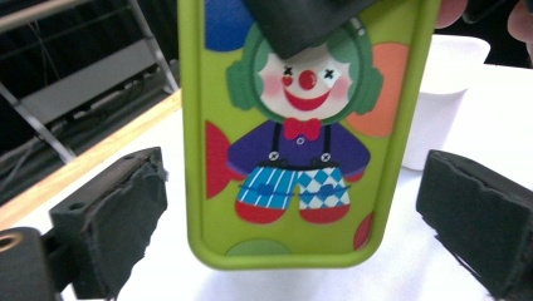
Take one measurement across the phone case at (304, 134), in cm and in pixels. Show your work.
Actual size ≈ 6.8 cm
Edges: (185, 134), (407, 134)
Size in the image = 407 − 185 = 222 px
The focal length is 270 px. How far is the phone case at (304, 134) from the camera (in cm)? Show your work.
Depth = focal length × actual size ÷ size in the image = 270 × 6.8 ÷ 222 = 8.3 cm
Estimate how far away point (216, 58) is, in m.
0.069
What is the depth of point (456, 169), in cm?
8.9
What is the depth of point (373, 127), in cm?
7.9
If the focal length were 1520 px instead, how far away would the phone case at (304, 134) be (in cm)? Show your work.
Depth = focal length × actual size ÷ size in the image = 1520 × 6.8 ÷ 222 = 46.6 cm
